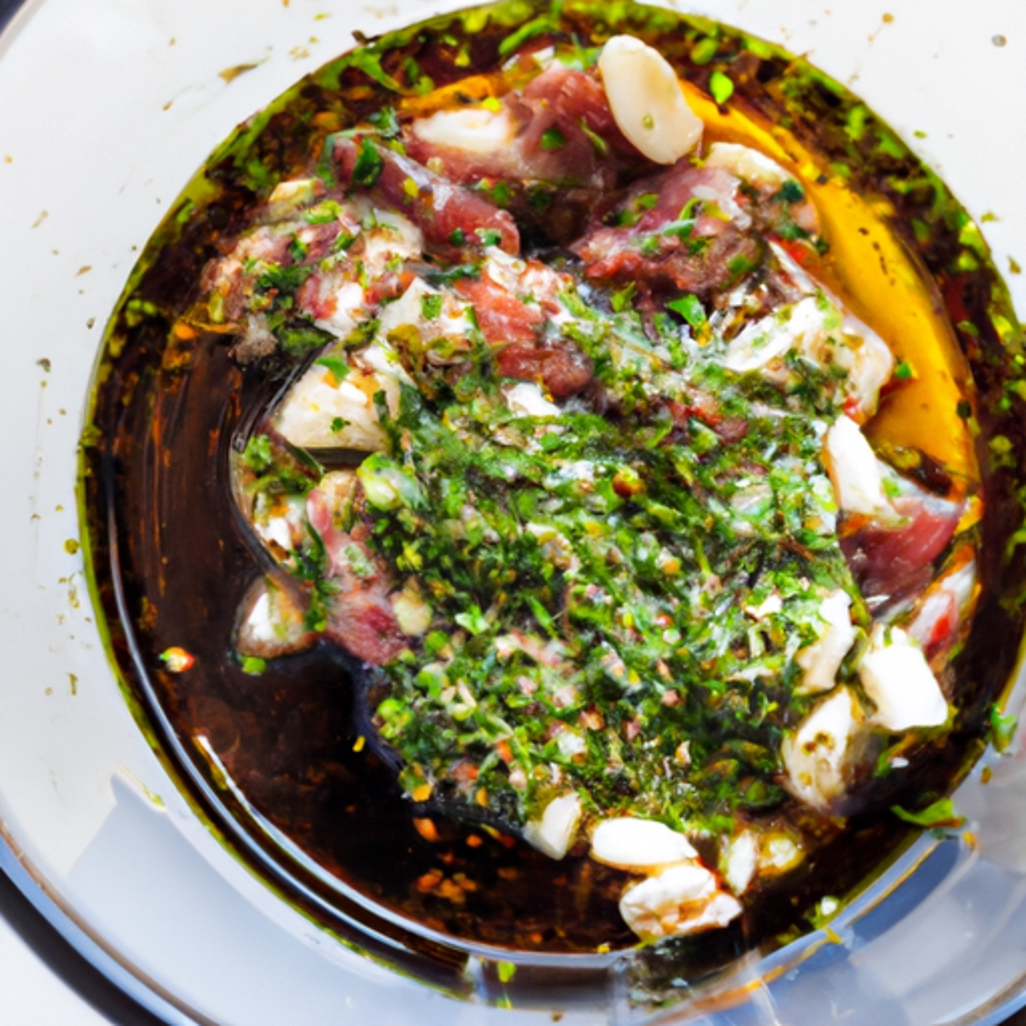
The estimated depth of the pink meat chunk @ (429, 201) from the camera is 21 centimetres.
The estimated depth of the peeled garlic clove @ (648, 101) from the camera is 21 centimetres.
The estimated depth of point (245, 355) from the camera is 22 centimetres.
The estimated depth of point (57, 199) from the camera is 23 centimetres.
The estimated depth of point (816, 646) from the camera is 20 centimetres.
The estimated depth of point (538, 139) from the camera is 22 centimetres.
